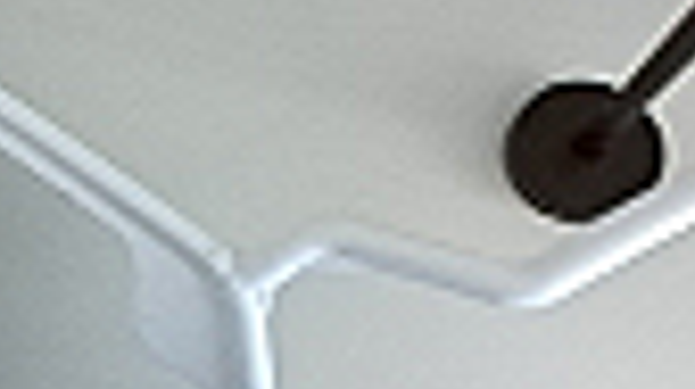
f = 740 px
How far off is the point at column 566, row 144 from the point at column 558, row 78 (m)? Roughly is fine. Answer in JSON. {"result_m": 0.02}
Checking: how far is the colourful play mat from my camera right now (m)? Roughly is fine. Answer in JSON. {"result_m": null}
